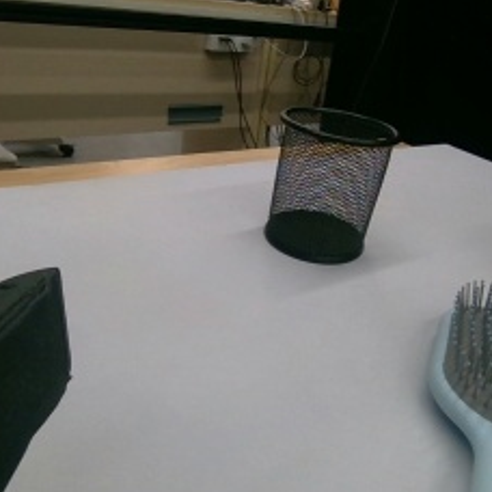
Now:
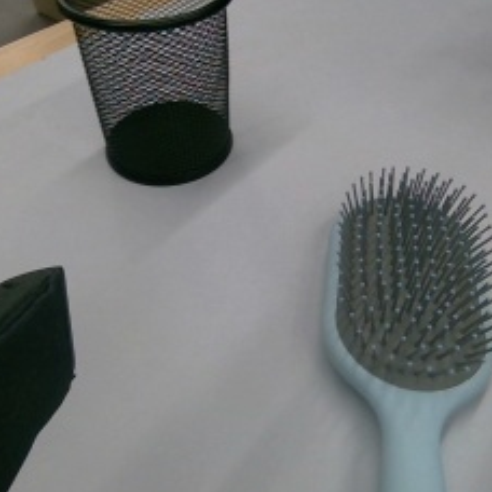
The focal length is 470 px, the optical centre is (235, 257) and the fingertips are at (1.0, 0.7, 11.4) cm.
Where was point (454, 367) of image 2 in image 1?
out of view
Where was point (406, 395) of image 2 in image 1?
out of view
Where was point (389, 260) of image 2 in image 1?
[491, 340]
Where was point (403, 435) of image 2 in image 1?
out of view
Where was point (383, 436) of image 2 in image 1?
[475, 458]
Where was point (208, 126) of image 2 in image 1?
[349, 232]
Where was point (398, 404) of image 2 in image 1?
[491, 434]
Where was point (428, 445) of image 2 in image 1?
out of view
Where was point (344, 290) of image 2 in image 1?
[452, 349]
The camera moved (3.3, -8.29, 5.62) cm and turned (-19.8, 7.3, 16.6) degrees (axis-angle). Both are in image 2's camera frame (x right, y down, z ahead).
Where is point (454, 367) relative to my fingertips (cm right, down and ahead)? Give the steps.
Same point in image 1: out of view, so can't triangulate
Depth ≈ 18.5 cm
Right of the camera = (x - centre x) × depth / focal length = (454 - 235) × 18.5 / 470 = 8.6 cm
Down from the camera = (y - centre y) × depth / focal length = (367 - 257) × 18.5 / 470 = 4.3 cm
From the fingertips = (right, down, depth) - fingertips = (8.6, 4.3, 18.5) - (1.0, 0.7, 11.4) = (7.6, 3.6, 7.1) cm
Between the fingers? no
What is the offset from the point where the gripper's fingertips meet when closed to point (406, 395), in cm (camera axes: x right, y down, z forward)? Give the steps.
Same point in image 1: out of view, so can't triangulate
Depth ≈ 18.1 cm
Right of the camera = (x - centre x) × depth / focal length = (406 - 235) × 18.1 / 470 = 6.6 cm
Down from the camera = (y - centre y) × depth / focal length = (395 - 257) × 18.1 / 470 = 5.3 cm
From the fingertips = (right, down, depth) - fingertips = (6.6, 5.3, 18.1) - (1.0, 0.7, 11.4) = (5.6, 4.6, 6.7) cm
Between the fingers? no
